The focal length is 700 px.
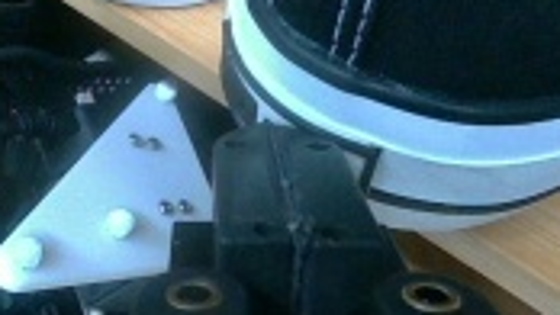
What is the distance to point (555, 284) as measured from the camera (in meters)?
0.12

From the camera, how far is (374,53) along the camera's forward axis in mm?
102

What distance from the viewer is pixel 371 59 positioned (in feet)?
0.34

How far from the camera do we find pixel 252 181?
0.301ft

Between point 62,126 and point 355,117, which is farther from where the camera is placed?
point 62,126

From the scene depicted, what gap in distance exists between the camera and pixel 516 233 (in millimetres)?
123

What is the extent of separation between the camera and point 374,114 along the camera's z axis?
4.21 inches

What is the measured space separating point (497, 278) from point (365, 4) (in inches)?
2.21

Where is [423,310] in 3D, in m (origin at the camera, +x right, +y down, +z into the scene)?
(0.014, 0.015, 0.073)

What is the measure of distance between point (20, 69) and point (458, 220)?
15.1cm

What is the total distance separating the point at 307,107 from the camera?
0.304ft

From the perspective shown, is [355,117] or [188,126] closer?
[355,117]

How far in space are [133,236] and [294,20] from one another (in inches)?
3.05

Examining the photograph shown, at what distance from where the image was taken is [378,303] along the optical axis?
0.243 ft

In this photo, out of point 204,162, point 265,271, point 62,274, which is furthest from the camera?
point 204,162

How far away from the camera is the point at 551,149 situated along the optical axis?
0.342 feet

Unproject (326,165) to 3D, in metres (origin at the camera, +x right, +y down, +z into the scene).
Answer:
(0.006, 0.001, 0.094)

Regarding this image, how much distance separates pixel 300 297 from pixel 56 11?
20.9 cm

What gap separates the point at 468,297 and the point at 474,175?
0.04 m

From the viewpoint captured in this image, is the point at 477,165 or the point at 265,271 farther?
the point at 477,165

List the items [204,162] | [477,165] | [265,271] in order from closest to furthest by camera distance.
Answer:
[265,271] < [477,165] < [204,162]

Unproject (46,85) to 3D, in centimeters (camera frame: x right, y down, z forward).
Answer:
(-7.4, -2.3, 21.4)
